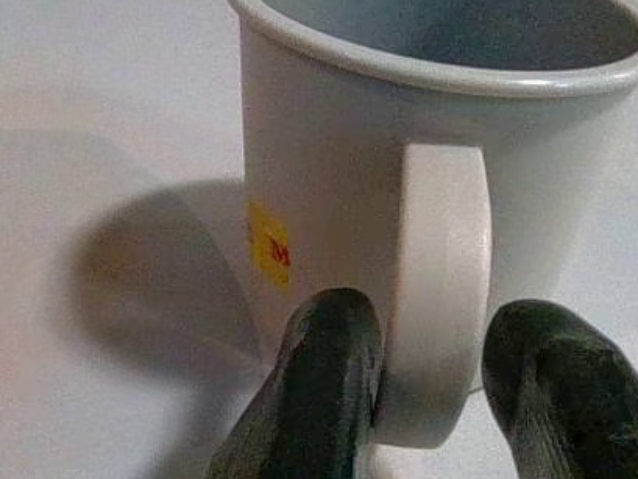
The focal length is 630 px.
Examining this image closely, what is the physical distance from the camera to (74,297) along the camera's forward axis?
0.17 metres

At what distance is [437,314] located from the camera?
0.284 feet

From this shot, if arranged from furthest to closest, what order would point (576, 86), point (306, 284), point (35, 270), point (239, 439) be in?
point (35, 270), point (306, 284), point (576, 86), point (239, 439)

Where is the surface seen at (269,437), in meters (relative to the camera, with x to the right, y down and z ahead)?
(-0.005, 0.021, 0.065)

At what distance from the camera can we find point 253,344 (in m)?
0.16

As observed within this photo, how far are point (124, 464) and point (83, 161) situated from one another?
0.12 metres

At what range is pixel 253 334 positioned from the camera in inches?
6.26

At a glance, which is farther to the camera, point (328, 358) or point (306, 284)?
point (306, 284)

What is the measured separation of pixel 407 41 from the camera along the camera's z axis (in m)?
0.17

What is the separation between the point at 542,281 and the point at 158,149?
144 mm

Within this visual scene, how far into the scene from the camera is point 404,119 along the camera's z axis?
0.10m

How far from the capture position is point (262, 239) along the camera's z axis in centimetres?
14.3

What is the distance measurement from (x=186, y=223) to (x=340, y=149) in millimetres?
94

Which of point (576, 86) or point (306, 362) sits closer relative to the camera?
point (306, 362)

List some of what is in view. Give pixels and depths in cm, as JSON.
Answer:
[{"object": "grey mug", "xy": [418, 145], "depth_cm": 10.3}, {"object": "loop handle", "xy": [439, 294], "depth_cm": 8.7}]

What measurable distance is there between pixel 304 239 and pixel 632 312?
110mm

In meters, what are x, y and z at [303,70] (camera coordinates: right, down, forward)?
(-0.002, -0.028, 0.108)

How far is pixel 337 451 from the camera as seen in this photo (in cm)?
6.3
